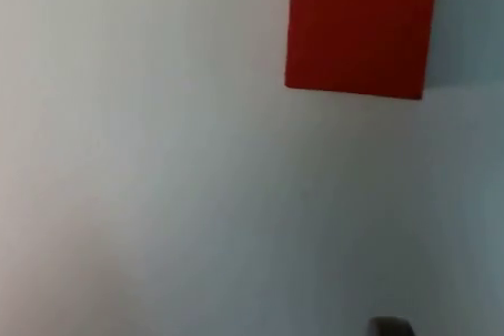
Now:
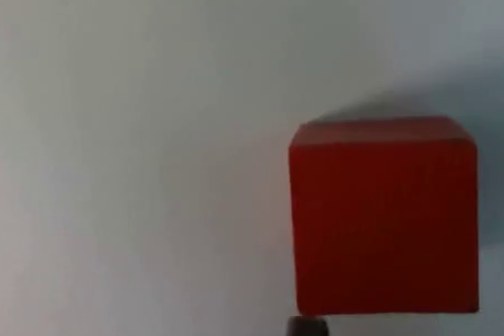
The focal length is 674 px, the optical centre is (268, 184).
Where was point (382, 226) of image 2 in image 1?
[357, 18]
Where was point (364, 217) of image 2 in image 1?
[344, 9]
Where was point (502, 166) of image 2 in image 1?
[471, 17]
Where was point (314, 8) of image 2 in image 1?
out of view
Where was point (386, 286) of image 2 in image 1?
[353, 67]
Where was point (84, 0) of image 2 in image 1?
out of view
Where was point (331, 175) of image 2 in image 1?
out of view
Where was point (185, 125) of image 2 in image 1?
out of view
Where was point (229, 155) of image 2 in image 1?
out of view
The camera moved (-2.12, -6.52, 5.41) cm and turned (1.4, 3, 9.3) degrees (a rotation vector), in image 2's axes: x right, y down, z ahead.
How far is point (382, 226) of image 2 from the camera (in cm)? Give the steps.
In image 1: (357, 18)
Lens distortion: small
Corrected for the turn = (357, 18) rotated by (-1.4, -3, -9.3) degrees = (295, 27)
Disparity in y = 27 - 226 = -199 px
Pixels from centre = 27 - 184 = -157 px
Depth = (focal length · move down - pixels from centre · move ahead) / disparity = (674 · (-6.52) - (-157) · 5.41) / (-199) = (-4394.48 - (-849.37)) / (-199) = -3545.11 / (-199) = 17.8 cm
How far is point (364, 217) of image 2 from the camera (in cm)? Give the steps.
In image 1: (344, 9)
Lens distortion: small
Corrected for the turn = (344, 9) rotated by (-1.4, -3, -9.3) degrees = (281, 20)
Disparity in y = 20 - 217 = -197 px
Pixels from centre = 20 - 184 = -164 px
Depth = (focal length · move down - pixels from centre · move ahead) / disparity = (674 · (-6.52) - (-164) · 5.41) / (-197) = (-4394.48 - (-887.24)) / (-197) = -3507.24 / (-197) = 17.8 cm
